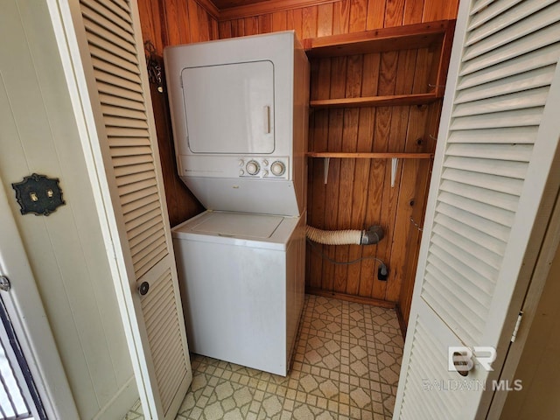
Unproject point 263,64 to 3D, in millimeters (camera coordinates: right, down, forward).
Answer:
(-89, -797, 1299)

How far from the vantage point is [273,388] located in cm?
159

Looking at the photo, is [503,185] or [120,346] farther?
[120,346]

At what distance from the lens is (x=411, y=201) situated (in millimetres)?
2053

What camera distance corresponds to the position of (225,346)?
1671 mm

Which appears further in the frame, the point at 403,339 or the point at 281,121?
the point at 403,339

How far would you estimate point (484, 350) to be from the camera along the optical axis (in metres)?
0.65

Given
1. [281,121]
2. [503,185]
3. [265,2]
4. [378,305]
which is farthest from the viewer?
[378,305]

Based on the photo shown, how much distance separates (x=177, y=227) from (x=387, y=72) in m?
1.94

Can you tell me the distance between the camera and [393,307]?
7.64 feet

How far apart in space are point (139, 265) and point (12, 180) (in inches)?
21.6

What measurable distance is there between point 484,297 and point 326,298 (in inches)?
76.8

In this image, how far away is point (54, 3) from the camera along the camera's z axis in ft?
2.43

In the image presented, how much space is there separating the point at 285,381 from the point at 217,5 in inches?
115

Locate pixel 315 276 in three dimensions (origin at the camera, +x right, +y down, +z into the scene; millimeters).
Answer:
(376, 701, 2521)

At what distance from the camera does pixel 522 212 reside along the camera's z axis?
0.55m

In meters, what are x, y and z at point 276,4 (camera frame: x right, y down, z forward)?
(-0.03, -1.63, 1.89)

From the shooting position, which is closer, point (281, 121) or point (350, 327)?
point (281, 121)

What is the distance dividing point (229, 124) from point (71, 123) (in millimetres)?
741

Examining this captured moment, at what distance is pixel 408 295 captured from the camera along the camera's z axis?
2.01 metres

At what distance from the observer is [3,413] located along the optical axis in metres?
1.11

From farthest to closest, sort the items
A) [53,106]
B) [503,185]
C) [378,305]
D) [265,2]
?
[378,305] > [265,2] > [53,106] > [503,185]

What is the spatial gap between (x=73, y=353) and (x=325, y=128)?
220cm
